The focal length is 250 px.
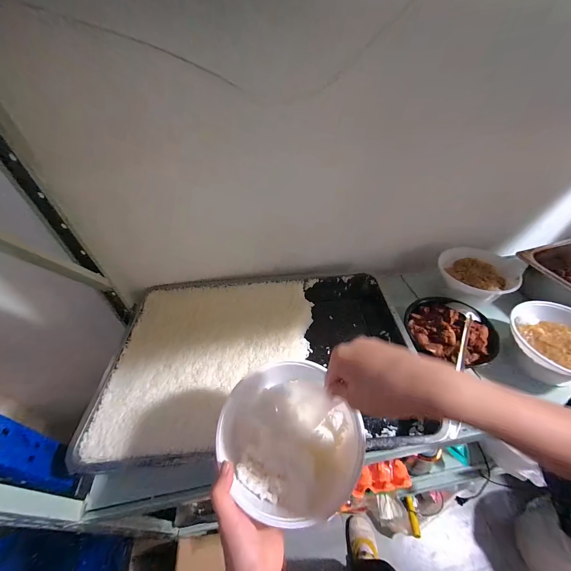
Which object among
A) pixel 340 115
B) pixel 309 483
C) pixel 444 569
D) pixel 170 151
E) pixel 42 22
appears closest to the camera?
pixel 309 483

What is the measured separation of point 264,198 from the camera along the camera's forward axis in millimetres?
667

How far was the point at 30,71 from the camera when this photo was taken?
36.0 centimetres

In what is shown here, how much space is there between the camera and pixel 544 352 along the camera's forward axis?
1.523 ft

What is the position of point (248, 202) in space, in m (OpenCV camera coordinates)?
(-0.097, -0.215, 0.660)

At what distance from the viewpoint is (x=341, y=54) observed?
20.98 inches

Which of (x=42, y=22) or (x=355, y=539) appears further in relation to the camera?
(x=355, y=539)

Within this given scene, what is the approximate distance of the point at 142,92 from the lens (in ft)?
1.559

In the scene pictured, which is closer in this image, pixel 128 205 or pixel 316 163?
pixel 128 205

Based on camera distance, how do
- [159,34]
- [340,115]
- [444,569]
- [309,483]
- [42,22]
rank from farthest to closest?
[444,569], [340,115], [159,34], [42,22], [309,483]

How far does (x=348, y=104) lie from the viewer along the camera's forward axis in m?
0.590

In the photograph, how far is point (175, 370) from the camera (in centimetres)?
49.1

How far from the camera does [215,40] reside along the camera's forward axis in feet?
1.590

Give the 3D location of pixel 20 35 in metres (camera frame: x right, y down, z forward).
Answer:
(-0.351, -0.331, 0.336)

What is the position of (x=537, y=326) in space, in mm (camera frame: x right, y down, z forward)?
(501, 82, 506)

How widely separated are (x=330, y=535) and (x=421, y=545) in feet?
1.233

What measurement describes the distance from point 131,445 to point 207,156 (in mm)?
582

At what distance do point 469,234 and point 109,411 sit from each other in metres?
0.912

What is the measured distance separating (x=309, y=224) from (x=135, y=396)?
1.805 feet

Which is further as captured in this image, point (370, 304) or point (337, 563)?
point (337, 563)

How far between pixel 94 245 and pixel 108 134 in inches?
8.23

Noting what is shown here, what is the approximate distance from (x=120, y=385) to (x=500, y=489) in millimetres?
1512

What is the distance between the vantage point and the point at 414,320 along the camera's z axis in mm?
542
